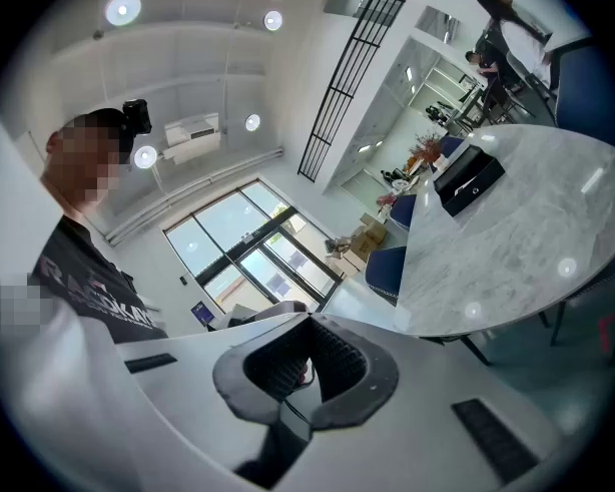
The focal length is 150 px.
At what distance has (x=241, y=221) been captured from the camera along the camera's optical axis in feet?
12.823

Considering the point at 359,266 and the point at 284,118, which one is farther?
the point at 284,118

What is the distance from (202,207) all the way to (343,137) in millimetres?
4355

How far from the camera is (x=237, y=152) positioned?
4.318 metres

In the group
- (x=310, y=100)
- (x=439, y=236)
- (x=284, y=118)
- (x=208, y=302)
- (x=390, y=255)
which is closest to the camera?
(x=439, y=236)

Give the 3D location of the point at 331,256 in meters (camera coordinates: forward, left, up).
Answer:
(3.743, -0.587, -0.251)

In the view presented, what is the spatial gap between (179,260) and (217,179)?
2.491 m

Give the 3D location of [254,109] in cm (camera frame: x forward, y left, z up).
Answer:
(348.6, 161.6, 411.0)

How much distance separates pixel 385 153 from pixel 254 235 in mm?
5547

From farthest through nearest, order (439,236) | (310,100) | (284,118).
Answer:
(284,118) > (310,100) > (439,236)

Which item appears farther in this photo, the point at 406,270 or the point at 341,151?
the point at 341,151

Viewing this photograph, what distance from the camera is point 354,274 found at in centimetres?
359.0

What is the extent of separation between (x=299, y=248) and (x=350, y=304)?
74.48 inches

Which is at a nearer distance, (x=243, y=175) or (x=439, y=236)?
(x=439, y=236)

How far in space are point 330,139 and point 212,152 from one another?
3511 millimetres

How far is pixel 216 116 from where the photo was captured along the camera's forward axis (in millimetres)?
2754

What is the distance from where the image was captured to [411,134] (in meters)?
3.894

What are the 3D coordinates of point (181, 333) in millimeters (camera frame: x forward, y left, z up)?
(2159, 2353, -1656)

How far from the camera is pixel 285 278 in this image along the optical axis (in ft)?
11.912

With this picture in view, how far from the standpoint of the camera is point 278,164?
5.034 metres

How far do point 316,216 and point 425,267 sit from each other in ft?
13.392

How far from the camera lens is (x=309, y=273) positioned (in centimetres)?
383.6

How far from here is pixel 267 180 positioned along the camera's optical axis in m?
4.540
